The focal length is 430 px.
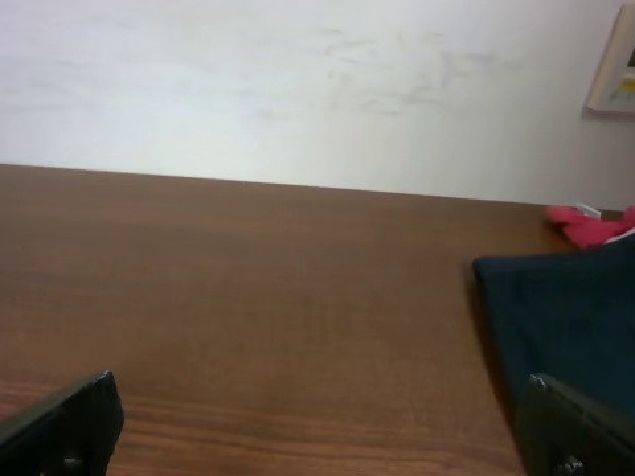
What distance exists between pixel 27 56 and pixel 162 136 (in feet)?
0.626

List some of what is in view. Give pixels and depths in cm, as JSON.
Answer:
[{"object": "clothes", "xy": [621, 324], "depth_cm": 34.8}, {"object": "white wall", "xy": [295, 79], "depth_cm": 55.5}]

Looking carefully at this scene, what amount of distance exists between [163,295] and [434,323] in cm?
24.5

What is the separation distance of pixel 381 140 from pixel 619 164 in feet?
1.113

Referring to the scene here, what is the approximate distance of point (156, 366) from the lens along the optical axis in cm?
31.6

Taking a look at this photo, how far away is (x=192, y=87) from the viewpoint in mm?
564

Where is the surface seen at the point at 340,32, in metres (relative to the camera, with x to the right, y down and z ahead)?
(0.029, -0.254, 0.527)

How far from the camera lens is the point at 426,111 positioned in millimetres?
570

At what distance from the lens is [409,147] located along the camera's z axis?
595 millimetres

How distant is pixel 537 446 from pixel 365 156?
540mm

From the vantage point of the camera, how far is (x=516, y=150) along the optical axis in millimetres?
592

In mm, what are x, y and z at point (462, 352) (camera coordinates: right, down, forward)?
(119, 94, 352)

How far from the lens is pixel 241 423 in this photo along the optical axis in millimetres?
280

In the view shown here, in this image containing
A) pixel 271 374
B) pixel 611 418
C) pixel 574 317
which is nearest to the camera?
pixel 611 418

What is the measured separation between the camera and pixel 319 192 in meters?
0.609

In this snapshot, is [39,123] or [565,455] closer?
[565,455]

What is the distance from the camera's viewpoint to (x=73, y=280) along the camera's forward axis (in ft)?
1.304

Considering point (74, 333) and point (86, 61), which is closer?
point (74, 333)
